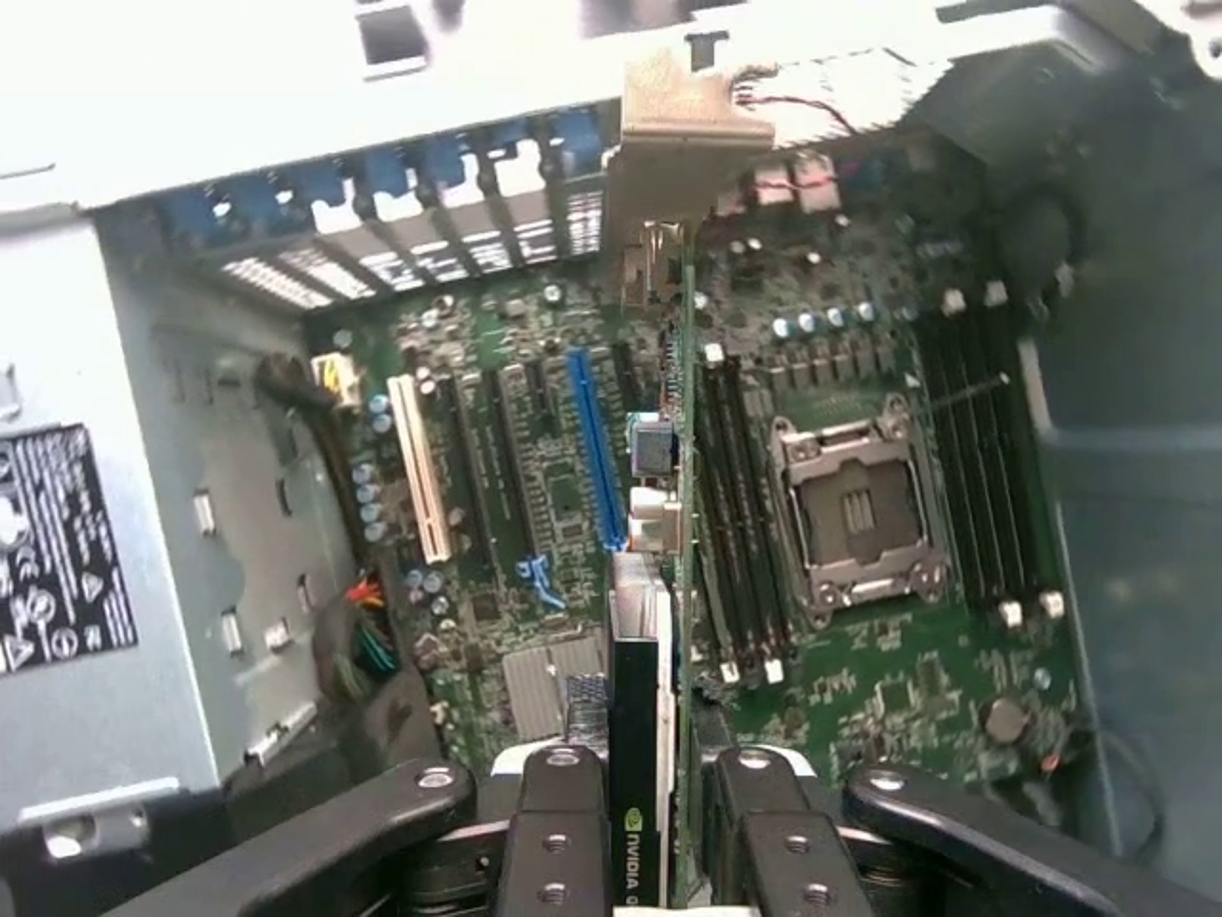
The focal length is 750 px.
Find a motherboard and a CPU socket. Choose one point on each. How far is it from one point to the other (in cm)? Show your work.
Motherboard: pixel (881, 602), depth ~ 36.0 cm
CPU socket: pixel (854, 482), depth ~ 35.5 cm
Offset in the image plane ~ 6.0 cm
Depth offset = 36.0 - 35.5 = 0.5 cm
Total distance = sqrt(offset in the image plane**2 + depth offset**2) = sqrt(6.0**2 + 0.5**2) = 6.0 cm
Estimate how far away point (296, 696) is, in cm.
26.7
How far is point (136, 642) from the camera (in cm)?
20.8
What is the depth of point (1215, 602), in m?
0.270
